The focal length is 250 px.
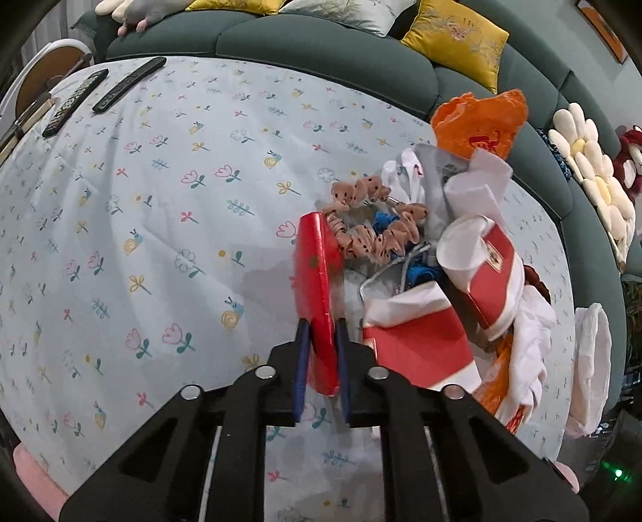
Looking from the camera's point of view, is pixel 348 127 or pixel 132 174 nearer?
pixel 132 174

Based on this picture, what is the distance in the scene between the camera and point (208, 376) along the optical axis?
0.421 ft

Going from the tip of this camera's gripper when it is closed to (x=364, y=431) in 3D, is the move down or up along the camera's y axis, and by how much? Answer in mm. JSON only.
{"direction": "down", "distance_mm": 79}

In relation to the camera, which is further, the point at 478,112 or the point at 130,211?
the point at 130,211

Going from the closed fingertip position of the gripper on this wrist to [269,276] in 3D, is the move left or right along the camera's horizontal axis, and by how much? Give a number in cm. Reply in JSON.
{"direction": "left", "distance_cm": 3.5}

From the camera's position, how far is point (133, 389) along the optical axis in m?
0.109

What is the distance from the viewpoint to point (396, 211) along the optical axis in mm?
175

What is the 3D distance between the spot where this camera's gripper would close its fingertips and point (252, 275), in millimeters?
61

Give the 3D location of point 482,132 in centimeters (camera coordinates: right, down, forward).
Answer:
(13.6, -10.9, 15.6)

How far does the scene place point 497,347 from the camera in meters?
0.177

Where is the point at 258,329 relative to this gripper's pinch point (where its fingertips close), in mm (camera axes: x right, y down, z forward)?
(-40, 9, 18)

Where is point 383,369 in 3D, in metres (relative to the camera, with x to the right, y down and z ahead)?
(0.022, 0.038, 0.079)

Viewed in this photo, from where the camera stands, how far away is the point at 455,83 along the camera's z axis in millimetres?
585

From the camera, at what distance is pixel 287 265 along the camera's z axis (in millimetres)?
171

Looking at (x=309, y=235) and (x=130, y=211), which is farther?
(x=130, y=211)

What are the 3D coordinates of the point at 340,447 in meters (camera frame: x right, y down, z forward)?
(0.012, 0.121, 0.127)

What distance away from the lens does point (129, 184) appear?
16.3cm

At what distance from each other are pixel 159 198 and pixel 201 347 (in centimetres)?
12.4

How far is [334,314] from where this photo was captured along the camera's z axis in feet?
0.404

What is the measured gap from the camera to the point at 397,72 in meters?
0.522

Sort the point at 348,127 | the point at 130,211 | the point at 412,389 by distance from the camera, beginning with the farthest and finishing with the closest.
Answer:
the point at 348,127, the point at 130,211, the point at 412,389

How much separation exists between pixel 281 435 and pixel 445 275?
0.538ft

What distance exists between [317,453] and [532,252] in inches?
13.80

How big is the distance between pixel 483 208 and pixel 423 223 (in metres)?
0.048

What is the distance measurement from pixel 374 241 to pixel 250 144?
14.7cm

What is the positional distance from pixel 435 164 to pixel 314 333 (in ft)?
0.493

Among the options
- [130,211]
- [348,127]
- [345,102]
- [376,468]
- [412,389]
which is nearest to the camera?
[412,389]
